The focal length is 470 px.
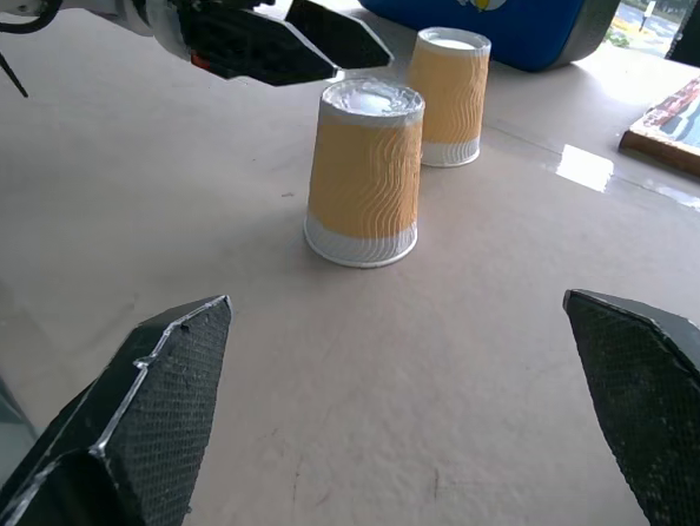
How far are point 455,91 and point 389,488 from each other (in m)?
0.276

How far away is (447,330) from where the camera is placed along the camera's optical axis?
23.1 cm

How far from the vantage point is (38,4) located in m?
0.260

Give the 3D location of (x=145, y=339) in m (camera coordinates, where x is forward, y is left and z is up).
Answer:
(0.074, 0.033, -0.012)

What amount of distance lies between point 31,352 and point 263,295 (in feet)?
0.351

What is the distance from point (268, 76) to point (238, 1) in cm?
6.6

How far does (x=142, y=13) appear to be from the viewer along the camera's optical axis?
0.875ft

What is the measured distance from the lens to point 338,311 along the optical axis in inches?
9.35

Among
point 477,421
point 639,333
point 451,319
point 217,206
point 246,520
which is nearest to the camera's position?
point 639,333

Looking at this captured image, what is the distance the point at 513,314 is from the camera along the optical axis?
0.792 feet

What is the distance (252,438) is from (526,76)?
19.79 inches

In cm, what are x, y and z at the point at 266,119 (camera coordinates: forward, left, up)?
(40.5, 7.3, 12.5)

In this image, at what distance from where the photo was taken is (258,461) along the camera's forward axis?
0.579ft

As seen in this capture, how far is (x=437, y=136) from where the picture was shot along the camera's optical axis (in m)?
0.354

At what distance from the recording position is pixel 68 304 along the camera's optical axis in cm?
23.1

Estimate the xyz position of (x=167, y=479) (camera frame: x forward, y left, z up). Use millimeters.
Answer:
(71, 28, -33)

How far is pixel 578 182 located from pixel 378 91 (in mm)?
193

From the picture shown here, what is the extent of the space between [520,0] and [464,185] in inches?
12.27

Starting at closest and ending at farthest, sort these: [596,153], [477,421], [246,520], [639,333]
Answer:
[639,333], [246,520], [477,421], [596,153]

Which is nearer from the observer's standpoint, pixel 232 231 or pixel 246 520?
pixel 246 520

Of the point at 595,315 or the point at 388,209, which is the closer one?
the point at 595,315

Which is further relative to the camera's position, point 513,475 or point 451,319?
point 451,319

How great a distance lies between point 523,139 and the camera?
40.3 centimetres
